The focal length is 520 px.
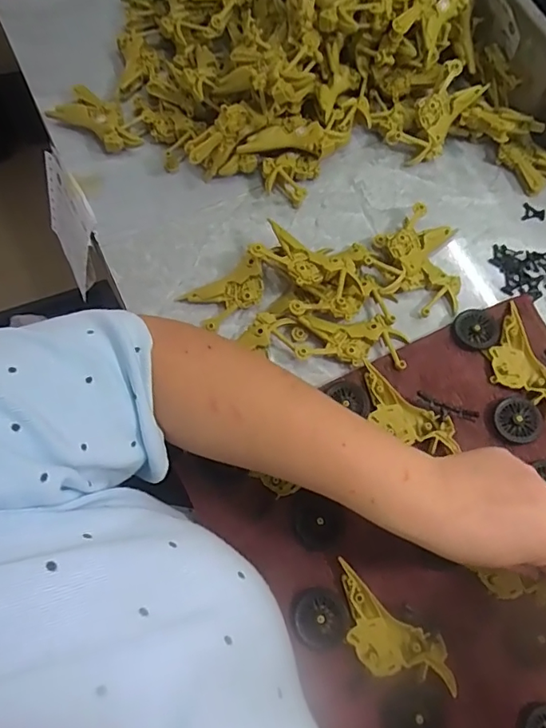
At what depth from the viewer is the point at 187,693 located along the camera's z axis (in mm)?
222

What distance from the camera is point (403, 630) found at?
36.0 centimetres

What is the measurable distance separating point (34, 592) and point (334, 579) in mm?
227

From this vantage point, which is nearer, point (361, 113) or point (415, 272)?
point (415, 272)

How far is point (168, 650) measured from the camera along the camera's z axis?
0.757 ft

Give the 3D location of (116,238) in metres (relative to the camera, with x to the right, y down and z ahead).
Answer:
(-0.152, -0.122, 0.504)

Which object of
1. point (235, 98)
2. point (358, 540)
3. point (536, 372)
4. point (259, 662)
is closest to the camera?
point (259, 662)

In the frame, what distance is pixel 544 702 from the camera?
1.123ft

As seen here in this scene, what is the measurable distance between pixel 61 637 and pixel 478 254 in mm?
456

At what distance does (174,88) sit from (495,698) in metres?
0.60

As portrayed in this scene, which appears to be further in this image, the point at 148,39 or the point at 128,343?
the point at 148,39

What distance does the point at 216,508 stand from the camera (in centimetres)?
39.8

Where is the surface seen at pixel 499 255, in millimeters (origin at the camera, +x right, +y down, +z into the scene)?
(215, -104, 494)

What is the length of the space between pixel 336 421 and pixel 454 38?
450mm

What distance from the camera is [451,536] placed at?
31.1 centimetres

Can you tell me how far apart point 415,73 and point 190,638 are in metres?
0.54

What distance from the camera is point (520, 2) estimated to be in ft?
1.61

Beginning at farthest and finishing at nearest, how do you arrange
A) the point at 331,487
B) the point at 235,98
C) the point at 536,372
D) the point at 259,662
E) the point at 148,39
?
1. the point at 148,39
2. the point at 235,98
3. the point at 536,372
4. the point at 331,487
5. the point at 259,662

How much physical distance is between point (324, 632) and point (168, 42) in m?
0.61

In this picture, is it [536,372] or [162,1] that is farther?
[162,1]

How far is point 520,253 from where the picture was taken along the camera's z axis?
0.49 meters

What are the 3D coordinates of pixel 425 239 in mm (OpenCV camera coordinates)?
(141, -115, 480)

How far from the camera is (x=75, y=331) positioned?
0.31 m
